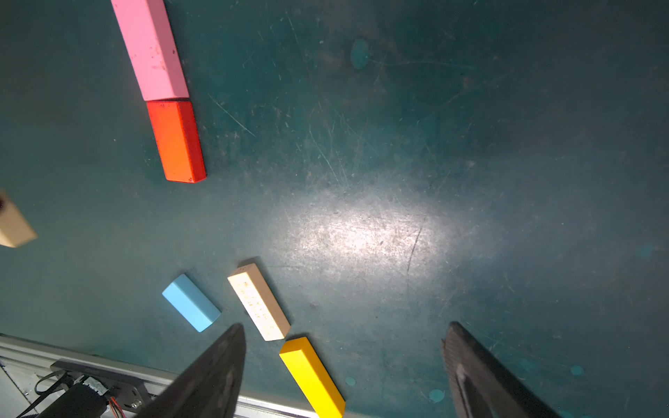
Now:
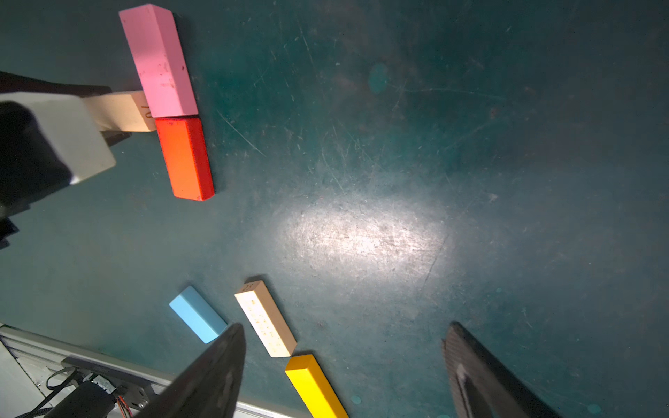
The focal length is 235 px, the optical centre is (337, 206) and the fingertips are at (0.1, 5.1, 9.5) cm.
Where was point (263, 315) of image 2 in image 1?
[256, 297]
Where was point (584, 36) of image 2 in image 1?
[545, 6]
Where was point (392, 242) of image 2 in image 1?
[379, 215]
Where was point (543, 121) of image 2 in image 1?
[512, 88]
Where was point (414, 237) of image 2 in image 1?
[400, 209]
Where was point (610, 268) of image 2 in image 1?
[583, 226]
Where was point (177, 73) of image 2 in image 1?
[168, 56]
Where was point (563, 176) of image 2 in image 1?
[533, 140]
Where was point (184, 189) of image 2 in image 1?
[176, 172]
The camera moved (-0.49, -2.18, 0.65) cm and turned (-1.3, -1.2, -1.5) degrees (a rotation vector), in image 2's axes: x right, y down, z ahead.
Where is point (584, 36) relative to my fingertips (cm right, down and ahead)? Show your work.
Match in image 1: (545, 6)
Lens distortion: small, but non-square pixels can throw off triangulation
Estimated depth ~ 11.1 cm
Right of the camera ~ 11.8 cm
Down from the camera ~ -7.5 cm
From the fingertips = (right, down, depth) - fingertips = (11.8, -7.5, 11.1) - (0.1, 5.1, 9.5) = (11.7, -12.6, 1.6) cm
Between the fingers? no
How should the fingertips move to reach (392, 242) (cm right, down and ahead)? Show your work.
Match in image 1: (379, 215)
Lens distortion: small
Corrected for the turn = (379, 215) rotated by (1.3, 1.2, 1.5) degrees = (384, 211)
Disparity in y = 211 - 242 = -31 px
Pixels from centre = 211 - 206 = 5 px
Depth = (focal length * move down - pixels from centre * move ahead) / disparity = (235 * (-2.18) - 5 * 0.65) / (-31) = (-512.3 - 3.25) / (-31) = -515.55 / (-31) = 16.6 cm
Right of the camera = (x - centre x) * depth / focal length = (392 - 337) * 16.6 / 235 = 3.9 cm
Down from the camera = (y - centre y) * depth / focal length = (242 - 206) * 16.6 / 235 = 2.5 cm
From the fingertips = (right, down, depth) - fingertips = (3.9, 2.5, 16.6) - (0.1, 5.1, 9.5) = (3.8, -2.6, 7.1) cm
Between the fingers? no
